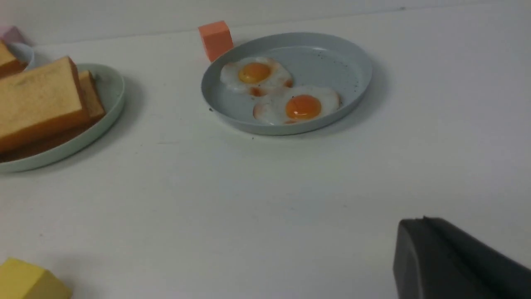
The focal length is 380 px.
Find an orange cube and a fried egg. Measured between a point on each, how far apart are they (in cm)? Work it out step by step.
Orange cube: pixel (214, 31), depth ≈ 47.2 cm
Fried egg: pixel (253, 76), depth ≈ 43.2 cm
Offset in the image plane ≈ 8.1 cm
Depth offset = 47.2 - 43.2 = 4.0 cm
Total distance = √(offset in the image plane² + depth offset²) = √(8.1² + 4.0²) = 9.0 cm
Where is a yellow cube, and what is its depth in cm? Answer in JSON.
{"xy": [28, 283], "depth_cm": 24.0}
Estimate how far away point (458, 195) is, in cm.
29.2
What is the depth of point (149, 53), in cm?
53.3
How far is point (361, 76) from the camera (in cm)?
41.3
